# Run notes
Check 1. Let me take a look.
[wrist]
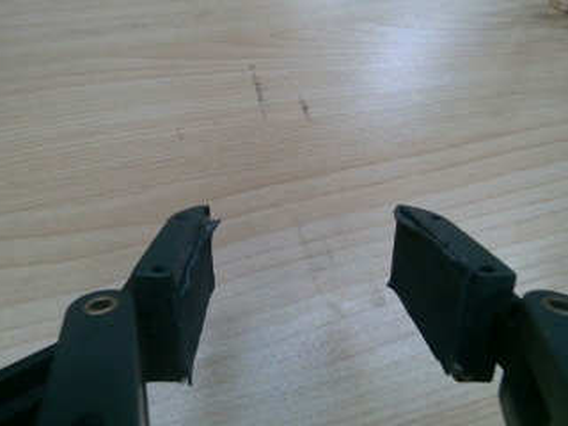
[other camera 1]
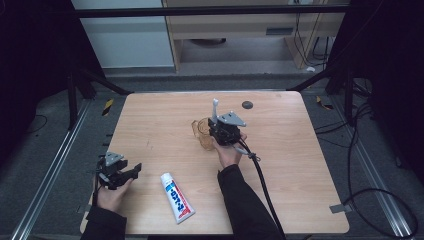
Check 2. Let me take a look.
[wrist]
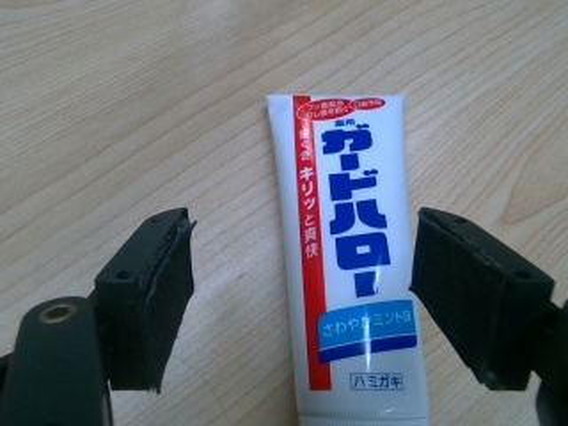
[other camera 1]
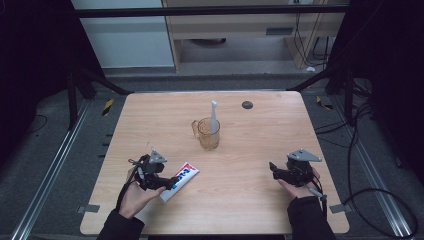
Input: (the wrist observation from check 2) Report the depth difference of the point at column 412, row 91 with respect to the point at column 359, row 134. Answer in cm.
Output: About 3.5 cm further away.
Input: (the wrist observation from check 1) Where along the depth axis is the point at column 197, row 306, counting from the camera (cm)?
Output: 8.6 cm, roughly.
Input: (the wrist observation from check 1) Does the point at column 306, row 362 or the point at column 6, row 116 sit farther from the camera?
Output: That's the point at column 6, row 116.
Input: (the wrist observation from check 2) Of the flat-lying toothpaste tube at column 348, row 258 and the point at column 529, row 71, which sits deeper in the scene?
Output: The point at column 529, row 71, by depth.
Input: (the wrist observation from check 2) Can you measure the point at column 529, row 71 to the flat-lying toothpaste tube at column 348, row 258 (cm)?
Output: approx 14.8 cm
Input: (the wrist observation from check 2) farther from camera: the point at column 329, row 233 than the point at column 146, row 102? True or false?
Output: False.
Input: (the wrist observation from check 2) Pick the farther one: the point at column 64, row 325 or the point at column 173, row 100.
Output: The point at column 173, row 100 is the more distant one.
